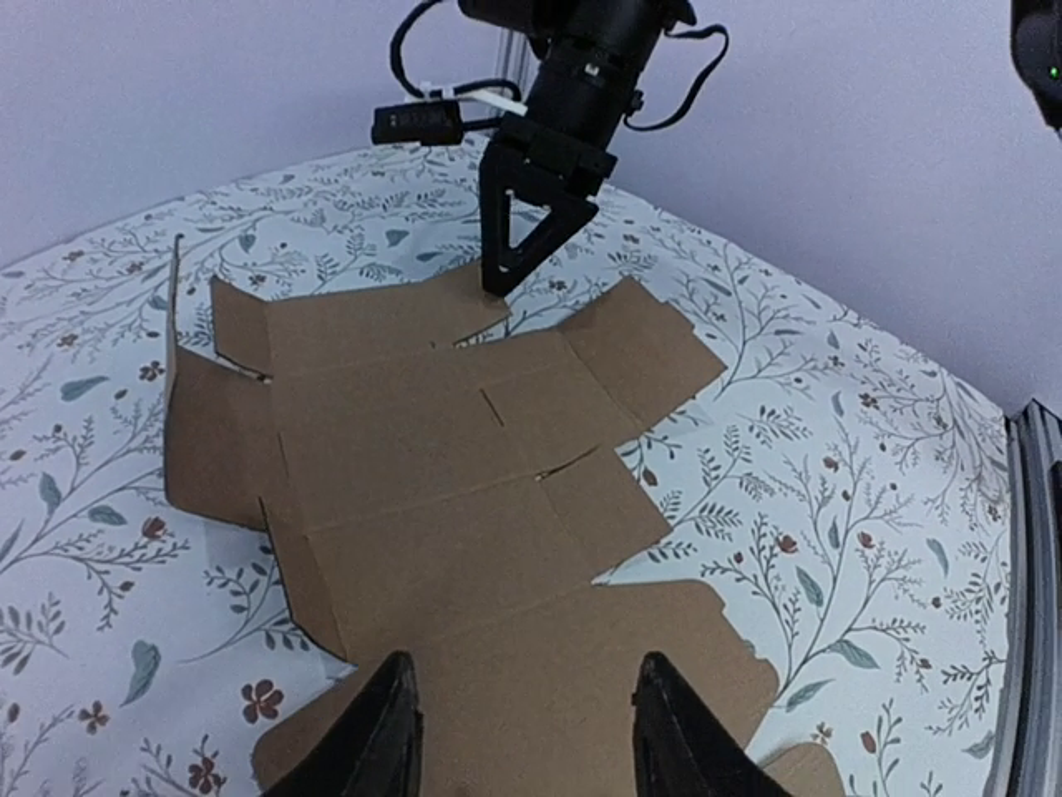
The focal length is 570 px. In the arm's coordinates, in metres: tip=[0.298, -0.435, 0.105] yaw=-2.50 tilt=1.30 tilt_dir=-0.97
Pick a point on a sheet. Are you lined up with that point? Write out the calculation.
Sheet: at (448, 449)
Going straight down, the gripper lands at: (472, 778)
Error right in the picture ~ -0.021 m
Error up in the picture ~ 0.151 m
Picture right, in the arm's axes = (cos(yaw), sin(yaw)) = (cos(-2.50), sin(-2.50)) = (-0.801, -0.598)
Picture up, in the arm's axes = (-sin(yaw), cos(yaw)) = (0.598, -0.801)
Move = error right * picture right + error up * picture up = -0.021 * (-0.801, -0.598) + 0.151 * (0.598, -0.801) = (0.107, -0.108) m
Goal = tip + move = (0.298, -0.435) + (0.107, -0.108) = (0.405, -0.543) m
Length of the move = sqrt(0.107**2 + (-0.108)**2) = 0.152 m
Lined up (within 0.02 m)? 0.152 >= 0.02, so no
